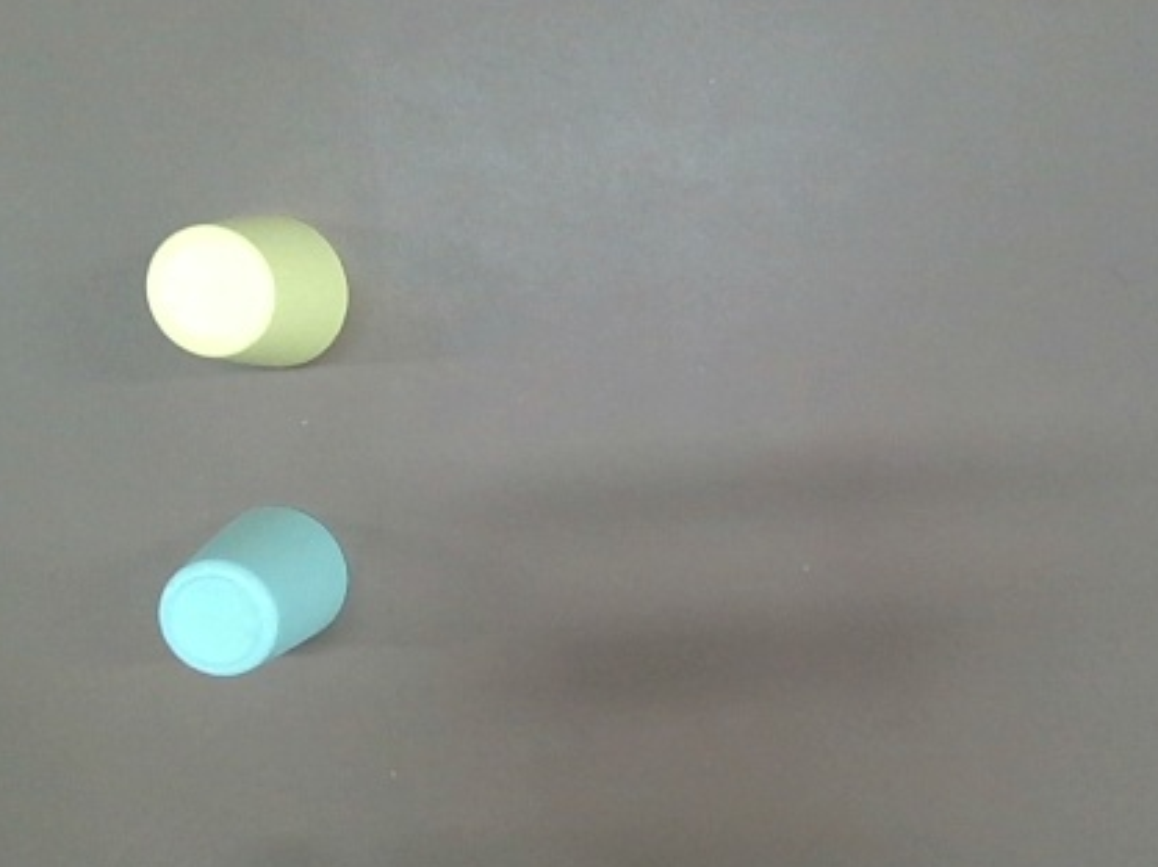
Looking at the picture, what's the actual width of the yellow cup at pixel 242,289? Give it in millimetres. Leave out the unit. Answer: 67
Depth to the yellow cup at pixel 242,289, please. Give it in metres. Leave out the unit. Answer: 0.465
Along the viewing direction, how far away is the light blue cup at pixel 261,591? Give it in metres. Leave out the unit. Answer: 0.492
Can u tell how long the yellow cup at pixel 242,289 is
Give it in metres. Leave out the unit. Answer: 0.098
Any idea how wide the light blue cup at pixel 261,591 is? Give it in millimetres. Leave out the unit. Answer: 61
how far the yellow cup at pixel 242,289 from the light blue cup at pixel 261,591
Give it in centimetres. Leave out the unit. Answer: 13.6
